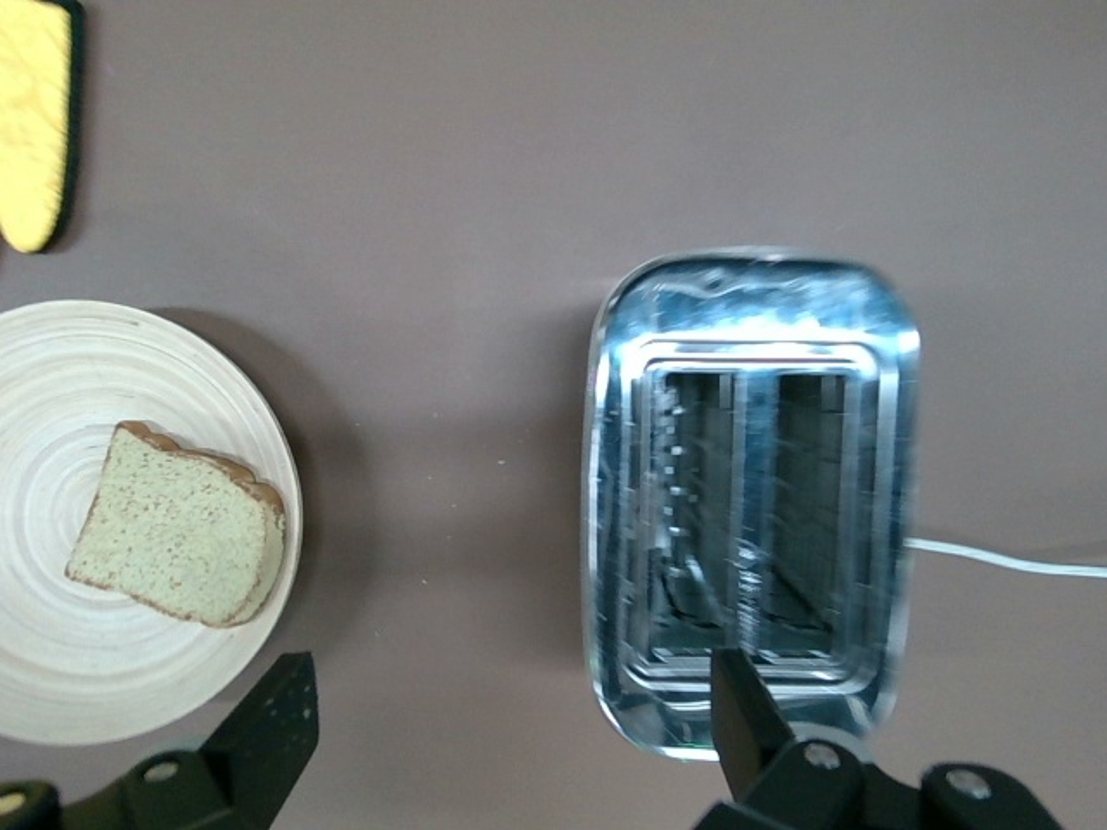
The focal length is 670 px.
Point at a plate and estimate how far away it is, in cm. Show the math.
Pixel: (97, 670)
Edge pixels: (151, 313), (151, 728)
Span in pixels = 728 - 313 = 415 px
Physical span ≈ 31.0 cm
Depth = focal length · physical span / span in pixels = 670 · 31.0 / 415 = 50.0 cm
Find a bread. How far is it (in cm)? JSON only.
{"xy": [182, 535], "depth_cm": 48.4}
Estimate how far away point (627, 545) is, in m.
0.32
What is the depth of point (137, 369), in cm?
48.3
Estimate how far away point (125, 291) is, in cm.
50.2
